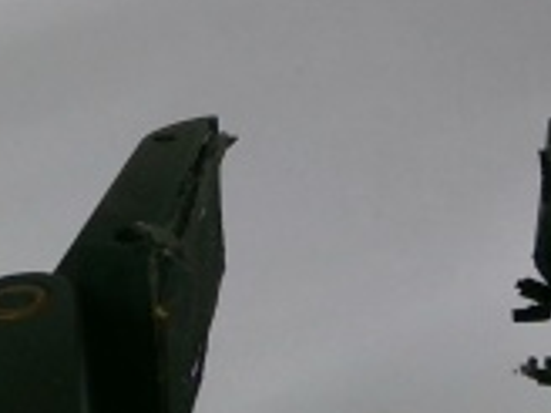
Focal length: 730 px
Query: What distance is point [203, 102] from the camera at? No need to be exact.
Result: It's roughly 25 centimetres from the lens.
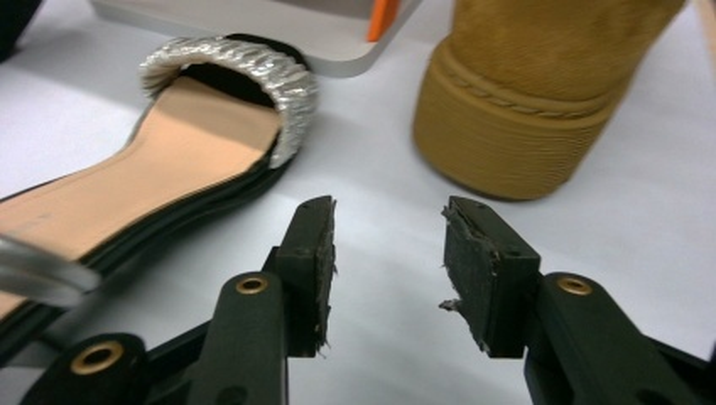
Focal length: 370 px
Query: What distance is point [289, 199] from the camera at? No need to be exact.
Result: It's roughly 17 centimetres from the lens.
